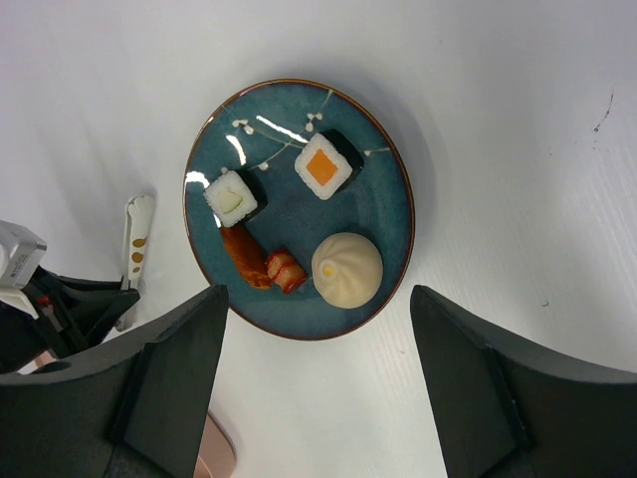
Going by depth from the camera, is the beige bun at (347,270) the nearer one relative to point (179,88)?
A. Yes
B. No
A
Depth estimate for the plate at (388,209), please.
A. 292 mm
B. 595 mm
A
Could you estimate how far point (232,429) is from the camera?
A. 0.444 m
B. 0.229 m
A
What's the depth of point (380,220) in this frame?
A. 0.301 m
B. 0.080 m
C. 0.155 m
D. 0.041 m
A
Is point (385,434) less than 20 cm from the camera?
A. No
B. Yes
A
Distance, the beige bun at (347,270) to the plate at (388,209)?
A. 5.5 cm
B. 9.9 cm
A
